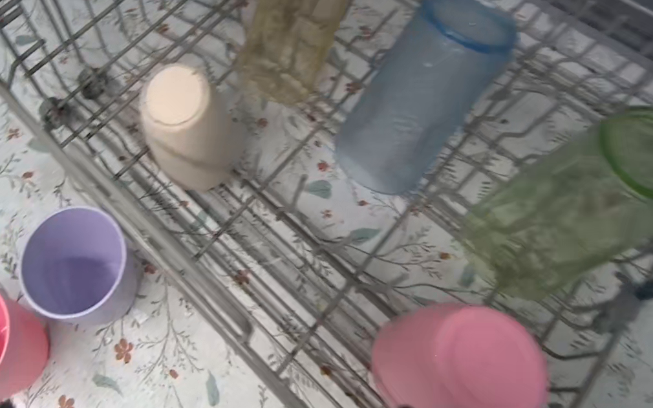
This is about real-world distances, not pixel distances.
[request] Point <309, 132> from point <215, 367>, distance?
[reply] Close to 0.228 m.
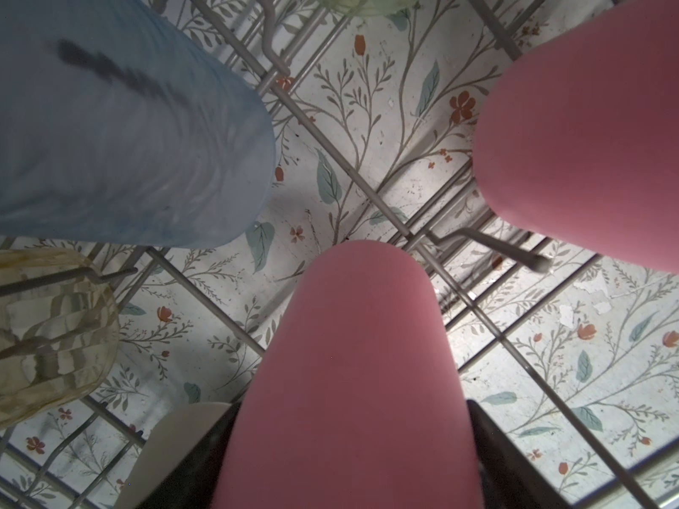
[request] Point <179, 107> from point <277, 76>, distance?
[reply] Close to 0.100 m.
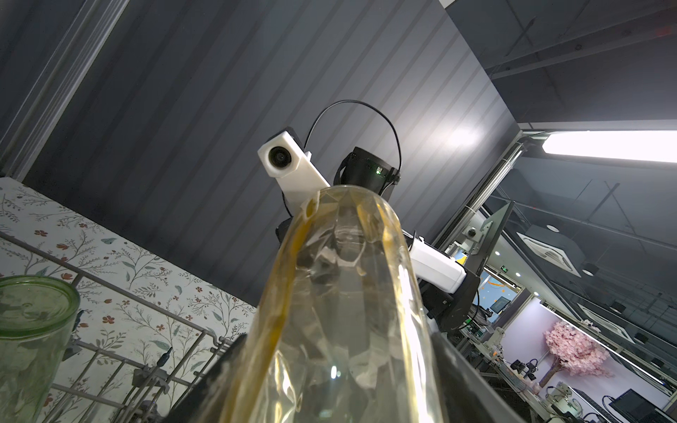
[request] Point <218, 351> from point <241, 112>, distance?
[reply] Close to 0.491 m.
